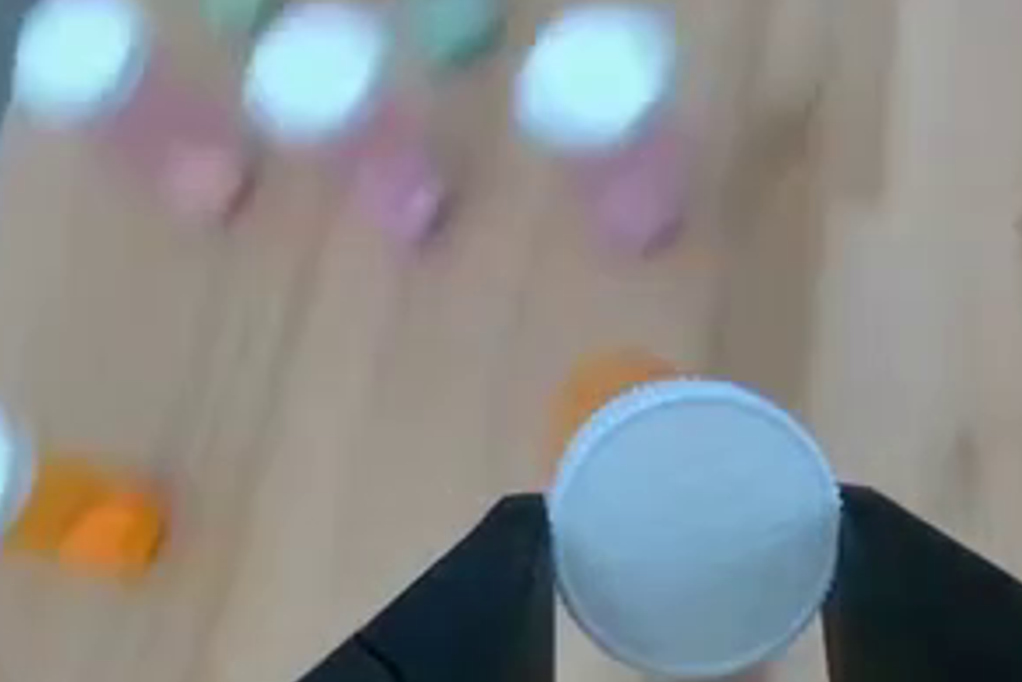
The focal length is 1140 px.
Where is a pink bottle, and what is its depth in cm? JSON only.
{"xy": [92, 82], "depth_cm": 22.7}
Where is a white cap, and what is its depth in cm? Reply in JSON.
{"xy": [691, 494], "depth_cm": 9.9}
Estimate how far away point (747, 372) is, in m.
0.40
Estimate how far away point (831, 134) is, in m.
0.42
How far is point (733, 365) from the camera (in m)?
0.40
